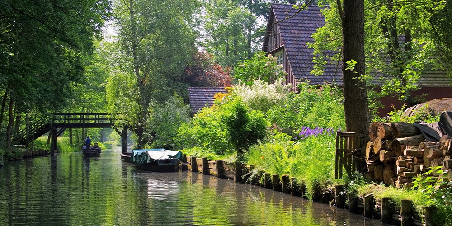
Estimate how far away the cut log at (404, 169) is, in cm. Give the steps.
Endpoints: (396, 169), (413, 170)
Actual size ≈ 32.3 cm
Size in pixels = sqrt((413 - 396)^2 + (170 - 169)^2) = 17 px
Focal length ≈ 560 px
Distance from the camera = focal length * actual size / size in pixels = 560 * 32.3 / 17 = 1064.0 cm
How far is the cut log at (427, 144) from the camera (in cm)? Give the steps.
Endpoints: (419, 148), (437, 142)
Actual size ≈ 34.7 cm
Size in pixels = sqrt((437 - 419)^2 + (148 - 142)^2) = 19 px
Distance from the camera = focal length * actual size / size in pixels = 560 * 34.7 / 19 = 1022.7 cm
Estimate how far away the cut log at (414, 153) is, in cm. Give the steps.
Endpoints: (403, 152), (423, 152)
Actual size ≈ 39.3 cm
Size in pixels = 423 - 403 = 20 px
Distance from the camera = focal length * actual size / size in pixels = 560 * 39.3 / 20 = 1100.4 cm
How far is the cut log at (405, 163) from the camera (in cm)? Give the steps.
Endpoints: (395, 162), (413, 162)
Actual size ≈ 35.6 cm
Size in pixels = 413 - 395 = 18 px
Distance from the camera = focal length * actual size / size in pixels = 560 * 35.6 / 18 = 1107.6 cm
